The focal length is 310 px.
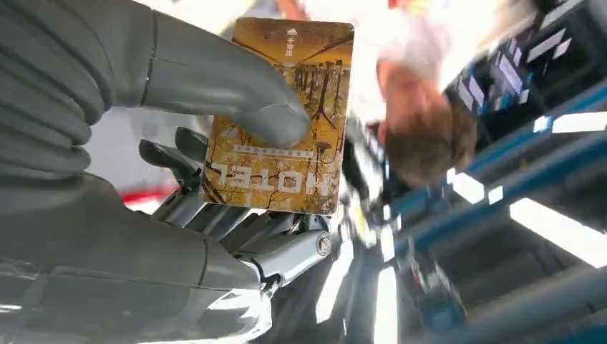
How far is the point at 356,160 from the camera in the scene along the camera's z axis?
2.049m

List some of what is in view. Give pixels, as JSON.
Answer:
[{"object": "card", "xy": [286, 168]}]

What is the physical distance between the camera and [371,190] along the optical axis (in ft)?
6.609

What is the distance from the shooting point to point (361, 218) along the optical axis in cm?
211.2
